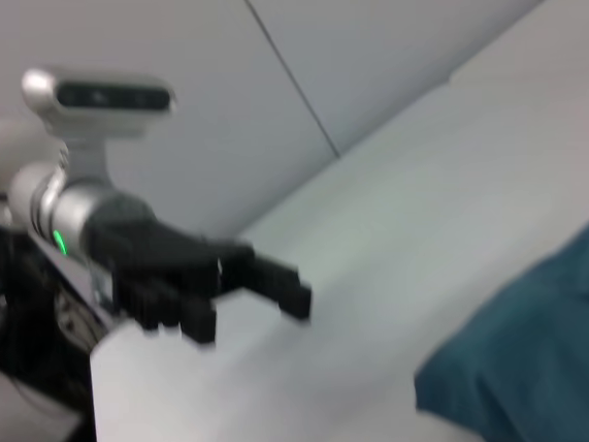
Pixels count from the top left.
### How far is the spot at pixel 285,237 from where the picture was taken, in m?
0.735

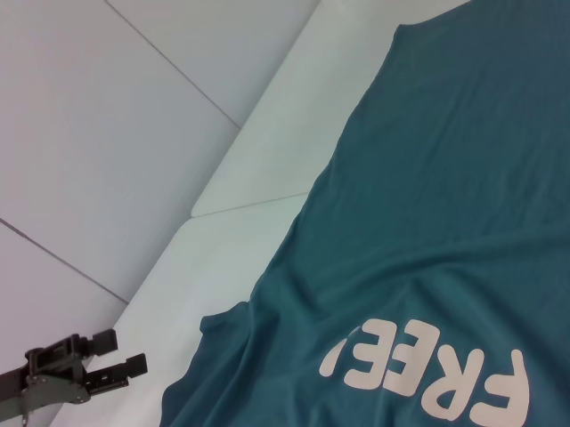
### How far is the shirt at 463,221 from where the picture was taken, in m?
0.425

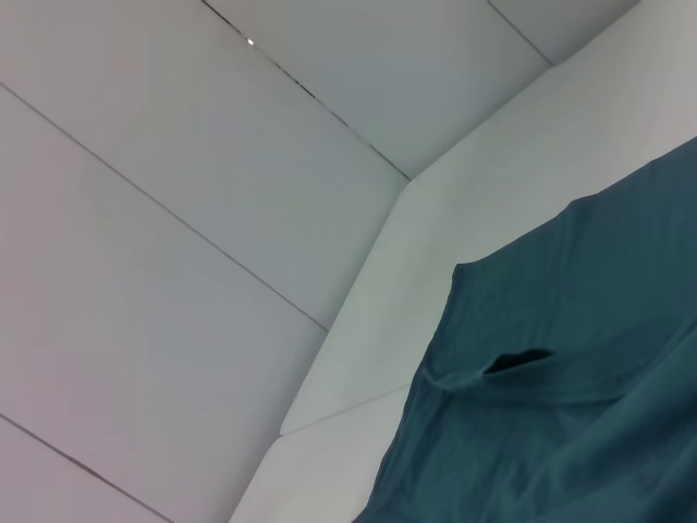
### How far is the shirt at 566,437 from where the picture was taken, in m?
0.449

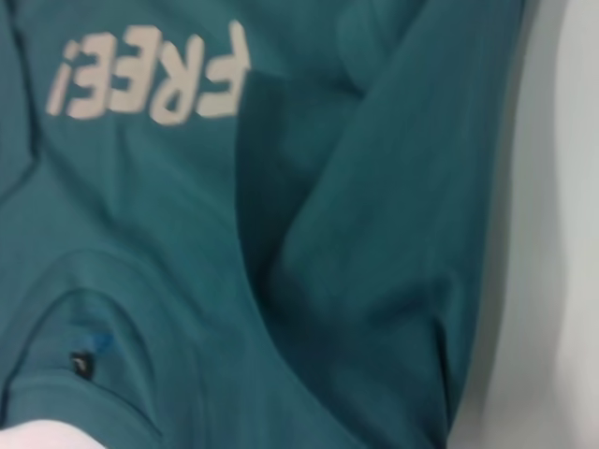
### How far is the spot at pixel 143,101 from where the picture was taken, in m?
0.336

